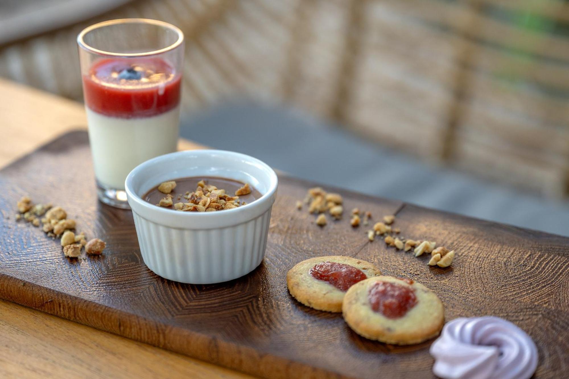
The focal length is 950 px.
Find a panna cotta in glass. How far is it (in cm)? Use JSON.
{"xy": [129, 97], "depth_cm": 47.0}
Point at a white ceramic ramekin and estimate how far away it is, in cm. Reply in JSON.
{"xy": [202, 230], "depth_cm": 41.6}
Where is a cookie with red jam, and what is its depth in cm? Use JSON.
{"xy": [393, 310], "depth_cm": 39.9}
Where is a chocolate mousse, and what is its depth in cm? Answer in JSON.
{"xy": [201, 194], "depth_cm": 44.2}
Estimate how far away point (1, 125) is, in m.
0.604
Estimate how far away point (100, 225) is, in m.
0.478
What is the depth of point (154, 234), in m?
0.424
